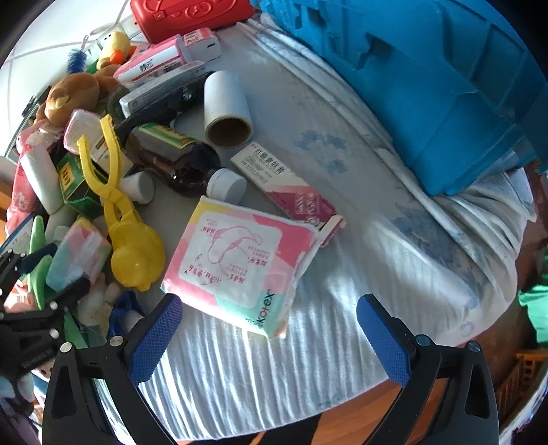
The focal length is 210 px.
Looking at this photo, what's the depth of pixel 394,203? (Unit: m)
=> It's about 0.158 m away.
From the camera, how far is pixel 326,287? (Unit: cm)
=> It's about 14.7 cm away.
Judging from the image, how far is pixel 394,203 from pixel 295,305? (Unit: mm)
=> About 118 mm.
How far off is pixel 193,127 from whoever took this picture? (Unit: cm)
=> About 21.2 cm from the camera.
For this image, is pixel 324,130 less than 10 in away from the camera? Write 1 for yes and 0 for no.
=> 1
